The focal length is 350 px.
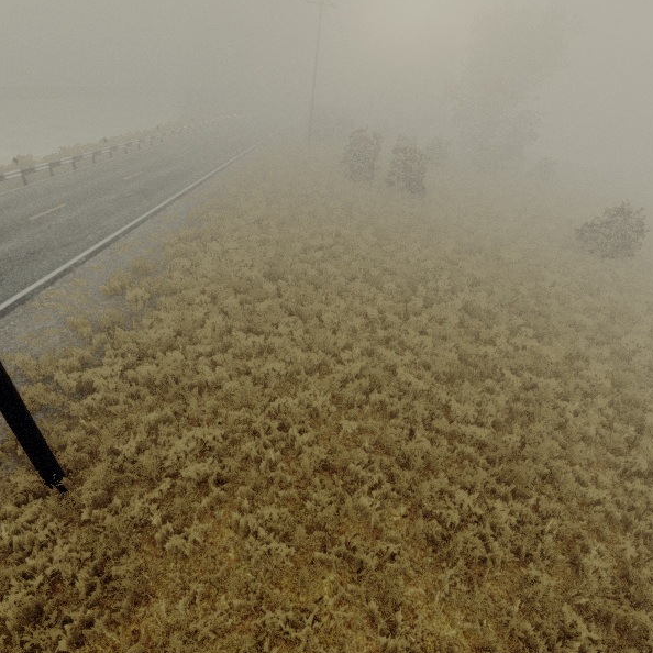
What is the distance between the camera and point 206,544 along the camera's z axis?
229 inches

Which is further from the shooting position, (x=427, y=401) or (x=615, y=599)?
(x=427, y=401)

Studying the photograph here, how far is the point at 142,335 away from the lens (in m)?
9.65

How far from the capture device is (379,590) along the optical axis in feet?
18.4

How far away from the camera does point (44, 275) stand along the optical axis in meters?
11.8

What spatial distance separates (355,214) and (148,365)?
49.2 ft

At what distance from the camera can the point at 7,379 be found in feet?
16.2

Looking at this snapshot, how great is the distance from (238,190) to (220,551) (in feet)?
64.6

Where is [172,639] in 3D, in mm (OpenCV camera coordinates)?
(-1935, 3931, 4418)

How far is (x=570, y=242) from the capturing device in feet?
67.2

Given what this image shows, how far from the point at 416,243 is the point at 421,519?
45.3 feet

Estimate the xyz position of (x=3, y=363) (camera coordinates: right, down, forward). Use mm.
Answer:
(-7670, 883, 8521)

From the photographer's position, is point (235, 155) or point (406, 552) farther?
point (235, 155)

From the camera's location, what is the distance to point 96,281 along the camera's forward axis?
12079 millimetres

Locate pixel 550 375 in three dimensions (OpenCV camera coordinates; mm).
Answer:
(6454, 1415, 9993)

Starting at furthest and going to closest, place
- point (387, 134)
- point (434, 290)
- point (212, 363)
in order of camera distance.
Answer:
point (387, 134)
point (434, 290)
point (212, 363)

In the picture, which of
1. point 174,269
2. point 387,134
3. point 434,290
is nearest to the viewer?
point 174,269

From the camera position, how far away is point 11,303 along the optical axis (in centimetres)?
1039

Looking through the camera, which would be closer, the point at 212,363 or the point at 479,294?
the point at 212,363
